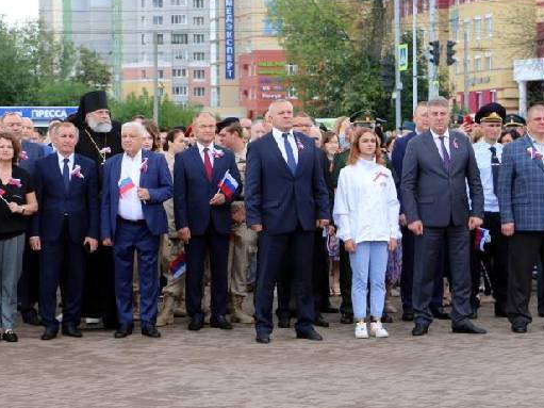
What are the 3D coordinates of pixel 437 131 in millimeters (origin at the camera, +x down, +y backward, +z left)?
(-679, -13114, -1547)

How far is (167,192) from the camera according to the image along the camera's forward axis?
13.0 metres

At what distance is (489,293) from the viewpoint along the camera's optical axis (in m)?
16.0

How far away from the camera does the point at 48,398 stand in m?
9.63

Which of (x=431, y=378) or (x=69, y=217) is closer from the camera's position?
(x=431, y=378)

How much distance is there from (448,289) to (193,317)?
3740 mm

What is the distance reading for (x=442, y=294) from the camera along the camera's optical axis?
14182 millimetres

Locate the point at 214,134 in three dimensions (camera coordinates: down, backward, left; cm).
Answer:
(-68, -1369, 56)

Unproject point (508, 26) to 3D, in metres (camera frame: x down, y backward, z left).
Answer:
(-9.23, -72.50, -12.27)

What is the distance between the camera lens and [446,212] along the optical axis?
13.0m

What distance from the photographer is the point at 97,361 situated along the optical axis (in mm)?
11390

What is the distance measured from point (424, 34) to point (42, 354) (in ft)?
207

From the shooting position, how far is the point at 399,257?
48.0ft

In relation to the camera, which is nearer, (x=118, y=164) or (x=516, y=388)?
(x=516, y=388)

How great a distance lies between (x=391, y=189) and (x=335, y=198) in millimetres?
539

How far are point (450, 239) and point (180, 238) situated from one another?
2.55m

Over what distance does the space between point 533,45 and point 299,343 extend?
44.4 m

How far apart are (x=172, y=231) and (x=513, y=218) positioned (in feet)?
10.8

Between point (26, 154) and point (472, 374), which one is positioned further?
point (26, 154)

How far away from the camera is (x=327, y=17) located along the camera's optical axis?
2532 inches

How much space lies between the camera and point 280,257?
12913 mm
